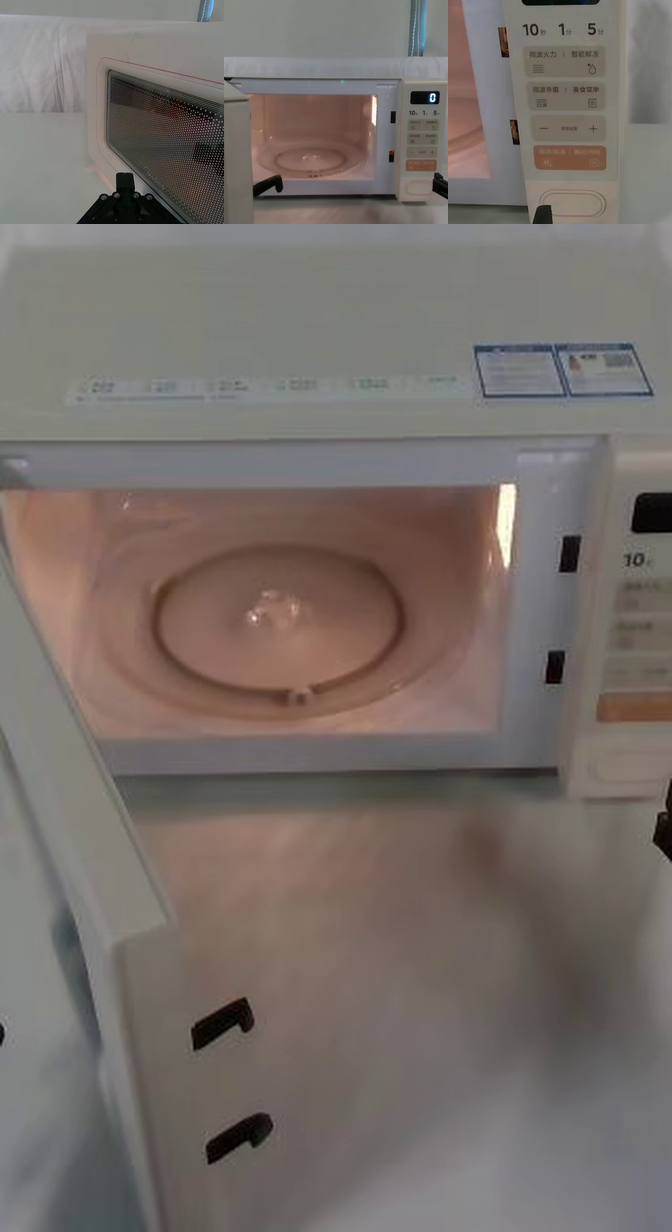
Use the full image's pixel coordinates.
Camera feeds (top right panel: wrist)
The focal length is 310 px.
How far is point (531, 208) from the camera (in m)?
0.273
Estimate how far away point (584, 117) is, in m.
0.234
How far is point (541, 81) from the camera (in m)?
0.225
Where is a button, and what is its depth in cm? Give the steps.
Location: (573, 203)
Endpoints: (540, 203), (605, 203)
Size in pixels = 605 - 540 = 65 px
Physical size ≈ 5.7 cm
Depth = focal length × physical size / size in pixels = 310 × 5.7 / 65 = 27.2 cm
